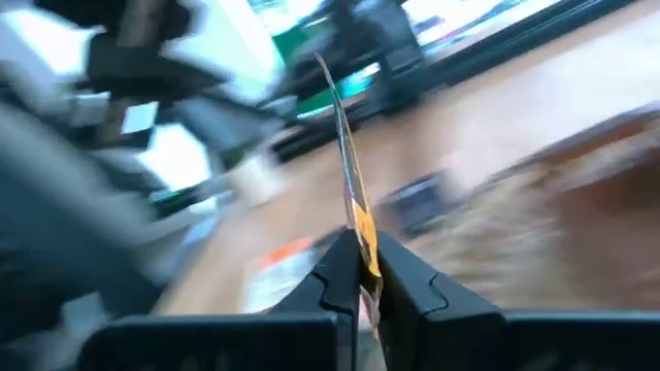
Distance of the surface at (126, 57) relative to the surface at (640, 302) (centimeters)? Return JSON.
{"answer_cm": 30.2}
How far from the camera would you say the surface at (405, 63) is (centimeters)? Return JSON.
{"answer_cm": 51.0}
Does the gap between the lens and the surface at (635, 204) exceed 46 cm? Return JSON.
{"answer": false}
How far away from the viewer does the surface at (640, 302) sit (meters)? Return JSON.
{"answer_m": 0.175}
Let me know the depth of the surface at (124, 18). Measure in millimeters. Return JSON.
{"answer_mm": 188}
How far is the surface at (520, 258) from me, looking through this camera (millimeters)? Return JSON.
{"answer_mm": 231}
